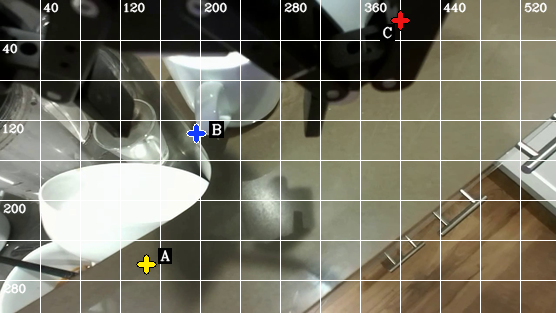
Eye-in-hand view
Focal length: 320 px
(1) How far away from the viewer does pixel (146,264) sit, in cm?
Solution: Around 19.5 centimeters
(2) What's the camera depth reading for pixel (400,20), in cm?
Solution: Around 8.1 centimeters
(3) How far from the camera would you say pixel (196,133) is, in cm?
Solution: Around 24.2 centimeters
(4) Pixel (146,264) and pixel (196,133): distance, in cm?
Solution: Around 9.7 centimeters
